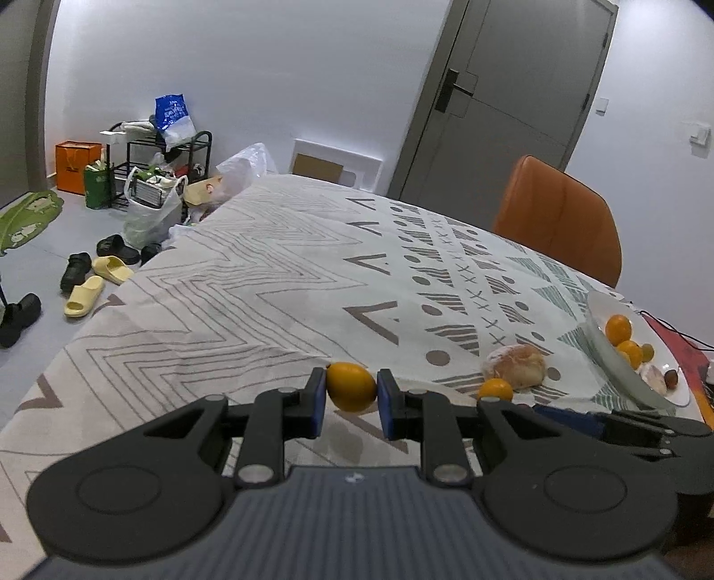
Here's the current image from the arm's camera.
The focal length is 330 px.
the spot at column 91, row 424 depth estimate (mm)	117
the spot at column 259, row 216 camera depth (mm)	334
the spot at column 299, row 317 to the spot at column 140, row 420 depth separation (mm)	93
the spot at column 134, row 366 distance to camera (mm)	154
the spot at column 550, row 278 distance from viewpoint (mm)	430
direct distance the spot at column 259, row 216–the spot at column 134, row 366 (mm)	220
distance from camera to the spot at column 469, row 476 (mm)	58
